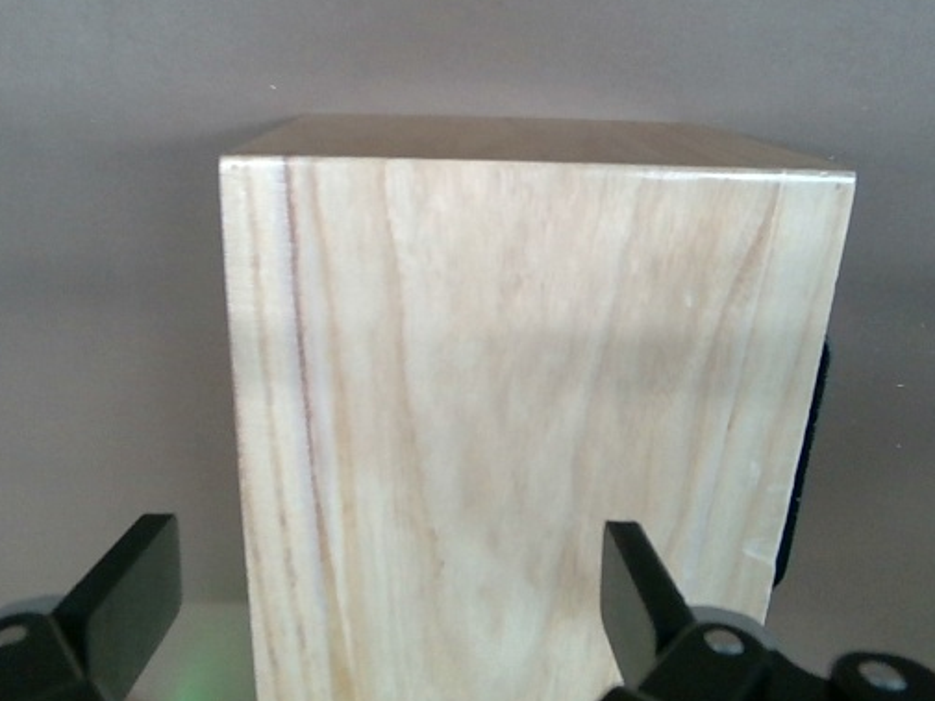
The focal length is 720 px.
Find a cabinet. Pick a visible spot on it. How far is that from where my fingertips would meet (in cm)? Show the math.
Where the fingertips would meet: at (392, 562), depth ≈ 16.4 cm
Cabinet: at (543, 431), depth ≈ 32.4 cm
Ahead = object depth - fingertip depth = 32.4 - 16.4 = 16.0 cm
Right of the fingertips ≈ 5.8 cm
Down from the fingertips ≈ 0.1 cm
Straight-line distance = sqrt(ahead^2 + right^2 + down^2) = sqrt(16.0^2 + 5.8^2 + 0.1^2) = 17.0 cm
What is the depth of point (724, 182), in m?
0.288
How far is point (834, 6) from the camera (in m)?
0.462
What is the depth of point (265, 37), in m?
0.470
